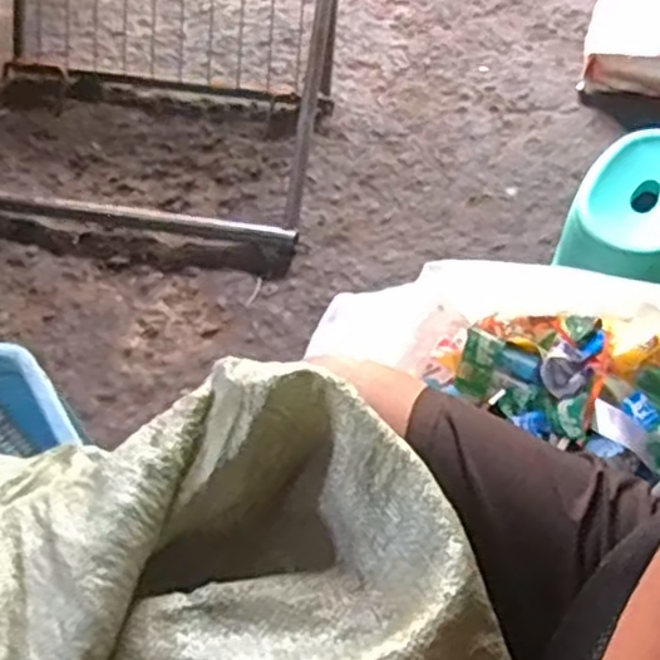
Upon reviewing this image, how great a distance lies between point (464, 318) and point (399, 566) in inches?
20.49

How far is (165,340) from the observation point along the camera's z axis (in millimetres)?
1317

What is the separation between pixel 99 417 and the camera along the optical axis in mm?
1252

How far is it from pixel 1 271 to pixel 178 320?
1.059 ft

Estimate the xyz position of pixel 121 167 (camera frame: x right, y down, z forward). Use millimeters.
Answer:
(-370, -294, 1520)

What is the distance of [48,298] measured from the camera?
1.389 metres

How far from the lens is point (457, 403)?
57.4 cm

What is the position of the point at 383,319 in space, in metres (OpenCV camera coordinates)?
(0.070, -0.014, 1.054)

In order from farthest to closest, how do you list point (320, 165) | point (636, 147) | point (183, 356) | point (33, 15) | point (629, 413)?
1. point (33, 15)
2. point (320, 165)
3. point (183, 356)
4. point (636, 147)
5. point (629, 413)

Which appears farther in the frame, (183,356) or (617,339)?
(183,356)

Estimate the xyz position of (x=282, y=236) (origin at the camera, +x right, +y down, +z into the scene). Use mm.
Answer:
(-74, -154, 1360)

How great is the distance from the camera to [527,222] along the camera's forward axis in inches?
52.17

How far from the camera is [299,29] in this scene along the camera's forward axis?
5.091ft

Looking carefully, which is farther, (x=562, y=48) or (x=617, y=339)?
(x=562, y=48)

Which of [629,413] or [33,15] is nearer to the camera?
[629,413]

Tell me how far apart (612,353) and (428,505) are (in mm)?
530

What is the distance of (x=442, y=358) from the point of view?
102.5 cm

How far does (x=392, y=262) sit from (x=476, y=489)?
0.831m

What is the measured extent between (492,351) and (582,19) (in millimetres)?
937

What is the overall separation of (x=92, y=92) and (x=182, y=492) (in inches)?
49.15

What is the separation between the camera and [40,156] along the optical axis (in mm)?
1548

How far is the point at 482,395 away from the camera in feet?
3.165

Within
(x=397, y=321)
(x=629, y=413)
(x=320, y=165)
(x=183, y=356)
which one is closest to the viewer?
(x=629, y=413)
